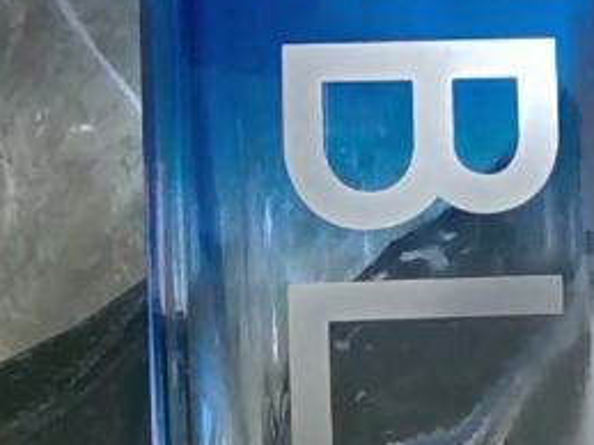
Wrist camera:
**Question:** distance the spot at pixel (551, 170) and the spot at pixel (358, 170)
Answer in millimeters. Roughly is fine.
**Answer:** 20 mm

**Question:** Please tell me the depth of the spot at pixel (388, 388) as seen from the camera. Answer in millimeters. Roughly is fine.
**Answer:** 104 mm

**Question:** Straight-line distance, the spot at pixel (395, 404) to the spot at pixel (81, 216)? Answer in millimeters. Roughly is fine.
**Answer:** 110 mm

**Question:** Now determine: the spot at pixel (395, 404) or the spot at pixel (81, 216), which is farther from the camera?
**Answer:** the spot at pixel (81, 216)

